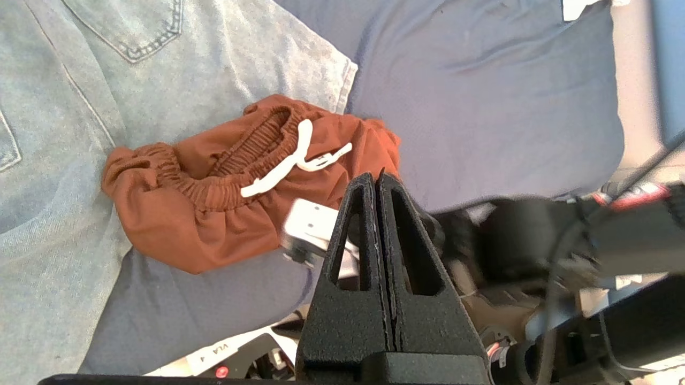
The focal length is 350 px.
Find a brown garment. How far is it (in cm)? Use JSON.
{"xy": [200, 228], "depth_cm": 35.5}
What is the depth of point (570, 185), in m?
1.080
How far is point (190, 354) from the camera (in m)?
0.447
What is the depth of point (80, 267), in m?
0.336
